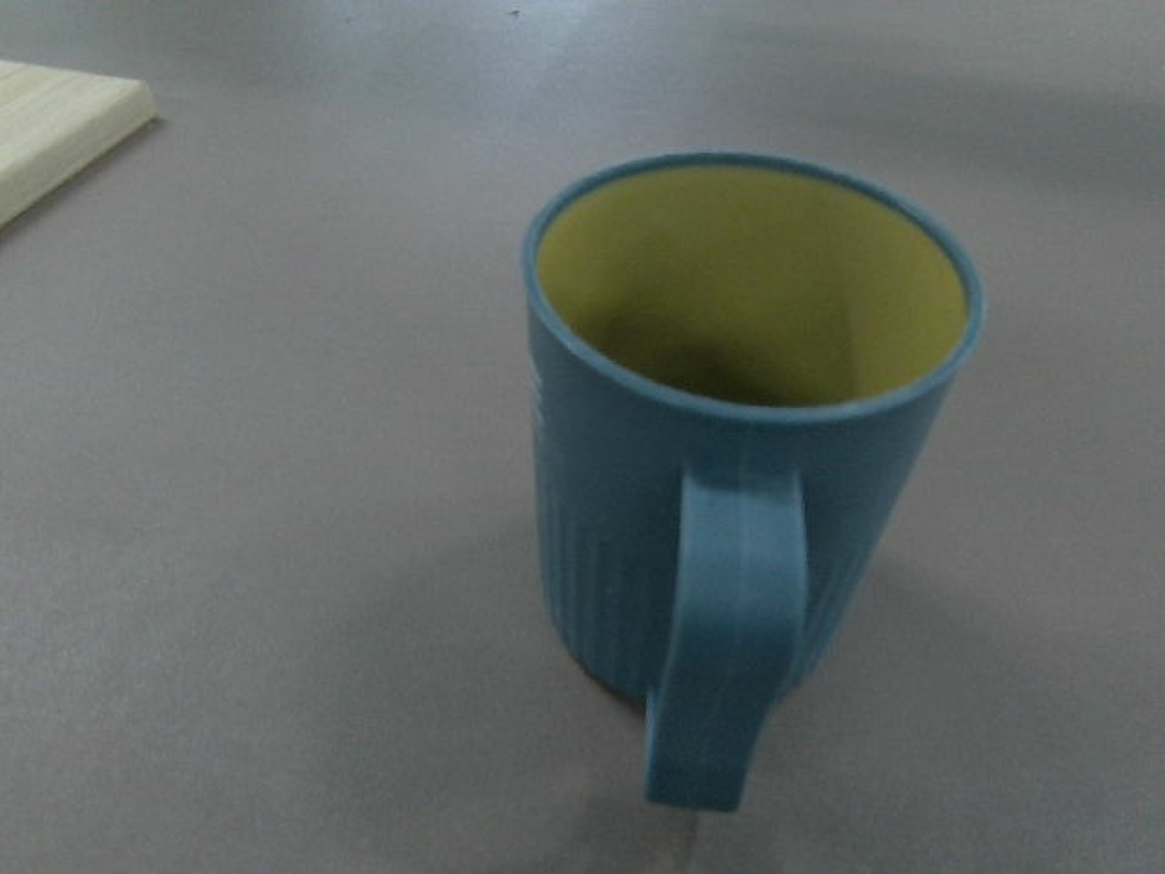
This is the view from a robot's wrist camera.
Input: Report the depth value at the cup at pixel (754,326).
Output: around 20.1 cm
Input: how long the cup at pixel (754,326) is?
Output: around 11.9 cm
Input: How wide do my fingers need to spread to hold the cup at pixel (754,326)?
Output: around 7.5 cm
